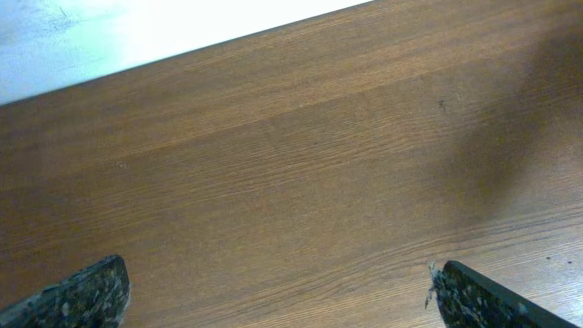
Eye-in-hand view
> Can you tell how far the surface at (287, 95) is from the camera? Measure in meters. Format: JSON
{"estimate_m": 0.510}
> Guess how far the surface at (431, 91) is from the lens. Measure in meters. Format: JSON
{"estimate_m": 0.495}
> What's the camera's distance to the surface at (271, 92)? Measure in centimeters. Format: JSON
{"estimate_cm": 51.3}
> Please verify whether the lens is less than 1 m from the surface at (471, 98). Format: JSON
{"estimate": true}
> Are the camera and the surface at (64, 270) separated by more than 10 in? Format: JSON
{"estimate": true}
